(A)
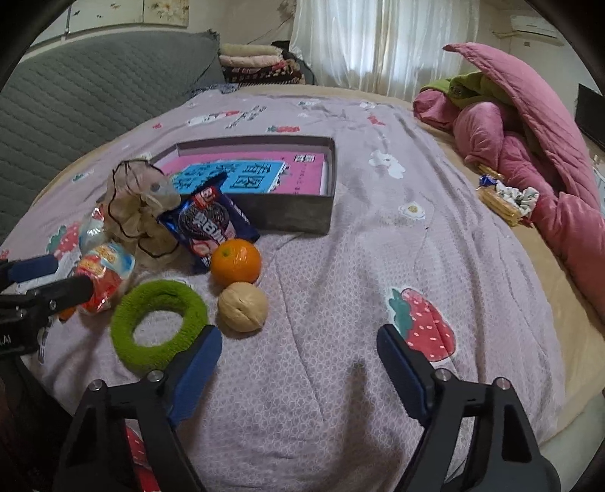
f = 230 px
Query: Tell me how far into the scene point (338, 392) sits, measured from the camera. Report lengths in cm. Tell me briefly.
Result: Depth: 12 cm.
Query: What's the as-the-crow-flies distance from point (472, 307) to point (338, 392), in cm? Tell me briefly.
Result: Around 14 cm.
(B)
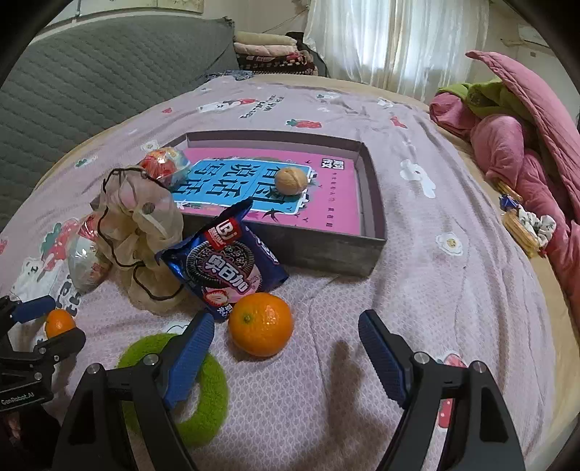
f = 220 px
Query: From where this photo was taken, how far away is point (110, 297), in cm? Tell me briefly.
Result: 14 cm or so.
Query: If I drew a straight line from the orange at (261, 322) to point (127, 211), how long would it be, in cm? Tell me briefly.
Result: Looks like 12 cm.
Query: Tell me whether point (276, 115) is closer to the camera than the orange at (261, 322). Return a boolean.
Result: false
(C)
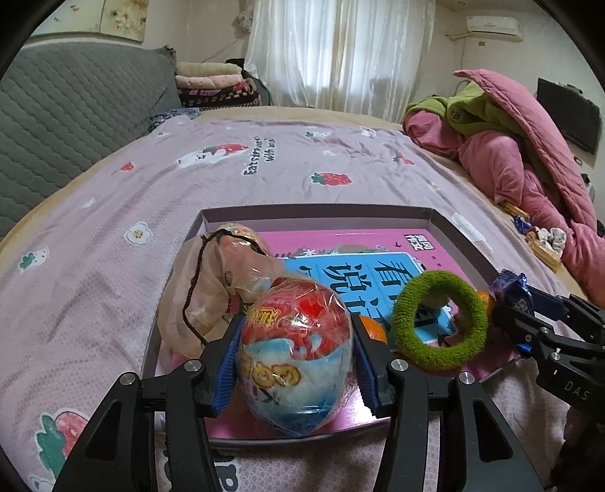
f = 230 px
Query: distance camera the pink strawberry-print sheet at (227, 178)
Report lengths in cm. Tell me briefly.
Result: Maybe 37 cm.
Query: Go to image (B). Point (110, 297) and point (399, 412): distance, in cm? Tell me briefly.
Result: About 23 cm apart.
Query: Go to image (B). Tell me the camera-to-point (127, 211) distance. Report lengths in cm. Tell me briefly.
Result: Approximately 13 cm.
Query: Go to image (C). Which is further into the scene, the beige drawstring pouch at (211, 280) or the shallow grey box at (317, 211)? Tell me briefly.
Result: The shallow grey box sits farther back.
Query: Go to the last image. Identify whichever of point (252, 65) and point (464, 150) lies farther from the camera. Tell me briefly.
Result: Point (252, 65) is further.
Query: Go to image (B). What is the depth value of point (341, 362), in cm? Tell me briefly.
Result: That's 12 cm.
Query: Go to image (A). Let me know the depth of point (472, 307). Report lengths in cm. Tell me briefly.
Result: 16 cm, roughly.
